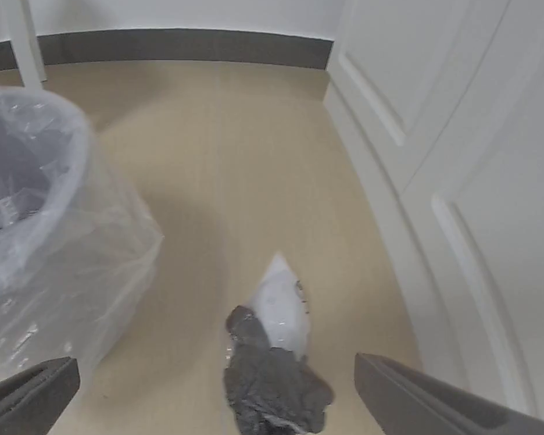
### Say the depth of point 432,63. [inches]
13.4 in

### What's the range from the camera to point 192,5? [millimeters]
660 mm

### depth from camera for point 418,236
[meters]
0.380 m

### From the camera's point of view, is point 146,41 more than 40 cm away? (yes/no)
Yes

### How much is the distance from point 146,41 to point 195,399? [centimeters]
84.1 cm

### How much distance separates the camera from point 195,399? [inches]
11.4 in

